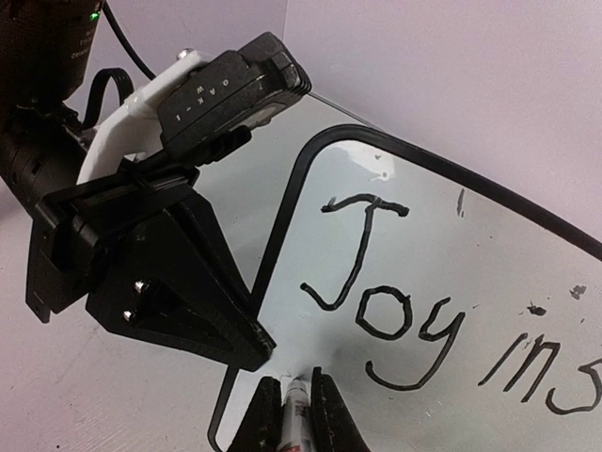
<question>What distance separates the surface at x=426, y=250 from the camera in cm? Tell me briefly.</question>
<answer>It's about 10.3 centimeters away.</answer>
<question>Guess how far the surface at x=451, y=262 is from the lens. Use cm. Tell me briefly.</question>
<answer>10.1 centimeters.</answer>
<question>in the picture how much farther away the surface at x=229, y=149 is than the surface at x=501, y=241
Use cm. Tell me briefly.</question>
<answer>3.0 centimeters farther.</answer>
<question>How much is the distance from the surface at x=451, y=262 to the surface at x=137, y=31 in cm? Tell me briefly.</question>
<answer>roughly 57.7 centimeters</answer>
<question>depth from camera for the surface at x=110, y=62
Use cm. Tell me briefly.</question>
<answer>It's roughly 44.0 centimeters from the lens.</answer>
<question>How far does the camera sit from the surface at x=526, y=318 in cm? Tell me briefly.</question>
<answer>I'd estimate 9.2 centimeters.</answer>
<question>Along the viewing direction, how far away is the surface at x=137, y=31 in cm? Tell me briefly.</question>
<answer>I'd say 43.9 centimeters.</answer>
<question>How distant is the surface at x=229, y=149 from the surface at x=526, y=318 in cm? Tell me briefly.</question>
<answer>It's about 12.8 centimeters.</answer>
